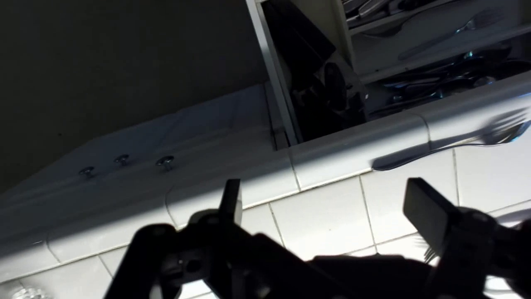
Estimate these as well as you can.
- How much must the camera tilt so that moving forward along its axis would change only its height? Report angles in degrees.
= 19
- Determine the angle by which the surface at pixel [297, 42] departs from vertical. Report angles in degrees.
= 80
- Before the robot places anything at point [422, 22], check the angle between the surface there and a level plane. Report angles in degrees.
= 4
